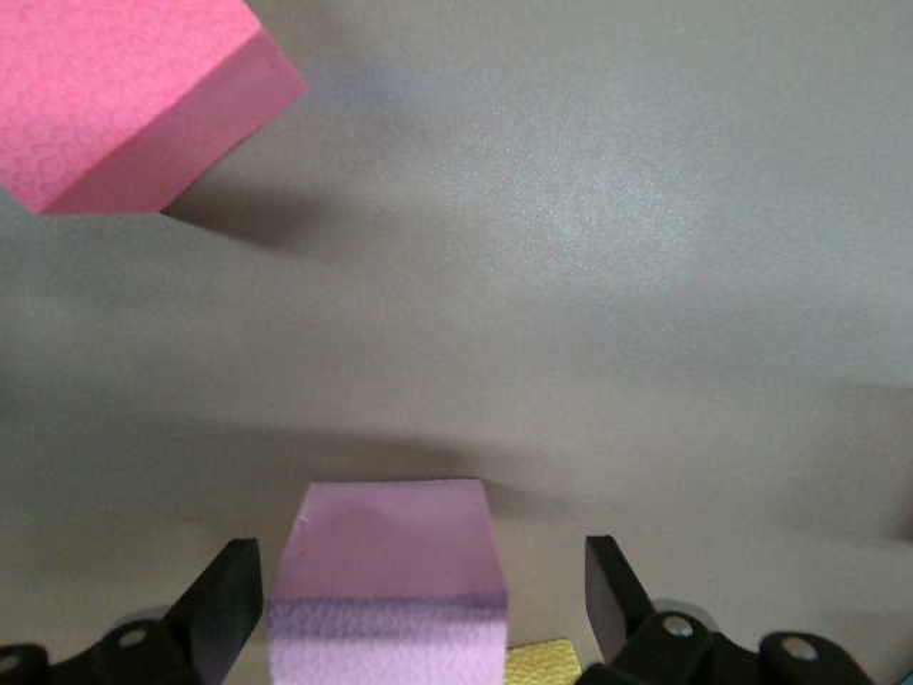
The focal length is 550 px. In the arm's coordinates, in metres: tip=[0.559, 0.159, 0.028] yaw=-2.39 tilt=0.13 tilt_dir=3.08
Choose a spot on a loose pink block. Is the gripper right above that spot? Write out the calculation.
Loose pink block: pixel (393, 572)
Going straight down, the gripper lands at: (423, 545)
Gap right in the picture ≈ -0.008 m
Gap up in the picture ≈ 0.005 m (measured parallel to the ground, though from here the point appears below the landing spot)
Picture right, in the arm's axes = (cos(yaw), sin(yaw)) = (cos(-2.39), sin(-2.39)) = (-0.731, -0.683)
Picture up, in the arm's axes = (-sin(yaw), cos(yaw)) = (0.683, -0.731)
Move = gap right * picture right + gap up * picture up = -0.008 * (-0.731, -0.683) + 0.005 * (0.683, -0.731) = (0.009, 0.002) m
Goal = tip + move = (0.559, 0.159) + (0.009, 0.002) = (0.568, 0.161) m
Distance to move = sqrt(0.009^2 + 0.002^2) = 0.009 m
Lined up (within 0.02 m)? 0.009 < 0.02, so yes
